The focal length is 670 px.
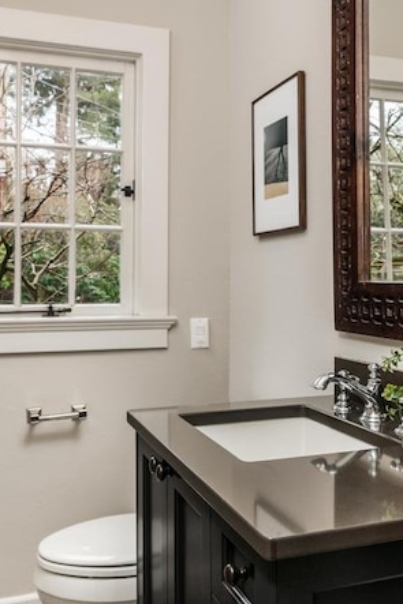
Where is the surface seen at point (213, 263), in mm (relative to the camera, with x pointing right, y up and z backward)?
(52, 159, -2699)

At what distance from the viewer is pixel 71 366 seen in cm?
252

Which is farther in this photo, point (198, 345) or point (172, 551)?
point (198, 345)

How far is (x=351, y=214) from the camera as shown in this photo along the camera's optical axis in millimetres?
1777

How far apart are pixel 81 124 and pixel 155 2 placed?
56cm

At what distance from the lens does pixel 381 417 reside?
154cm

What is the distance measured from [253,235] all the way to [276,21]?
753 millimetres

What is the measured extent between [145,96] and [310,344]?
46.8 inches

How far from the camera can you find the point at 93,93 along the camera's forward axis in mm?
2595

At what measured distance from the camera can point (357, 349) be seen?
6.01ft

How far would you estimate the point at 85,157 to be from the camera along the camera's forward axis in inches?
102

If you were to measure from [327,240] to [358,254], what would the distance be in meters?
0.22

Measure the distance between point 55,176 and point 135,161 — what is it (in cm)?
32

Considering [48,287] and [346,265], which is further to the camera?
[48,287]

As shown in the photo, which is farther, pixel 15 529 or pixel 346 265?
pixel 15 529

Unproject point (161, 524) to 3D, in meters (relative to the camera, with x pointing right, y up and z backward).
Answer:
(-0.09, -0.50, -1.53)

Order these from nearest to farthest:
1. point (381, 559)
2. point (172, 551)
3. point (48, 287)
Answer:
point (381, 559) < point (172, 551) < point (48, 287)

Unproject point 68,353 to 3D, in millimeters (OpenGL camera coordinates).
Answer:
(-490, -188, -2512)

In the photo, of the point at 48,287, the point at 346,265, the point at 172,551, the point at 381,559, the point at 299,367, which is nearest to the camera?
the point at 381,559

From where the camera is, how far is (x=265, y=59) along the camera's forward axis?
7.69 feet

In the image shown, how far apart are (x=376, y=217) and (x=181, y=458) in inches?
32.7

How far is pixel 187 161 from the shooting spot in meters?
2.65

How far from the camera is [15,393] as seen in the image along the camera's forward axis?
246 cm
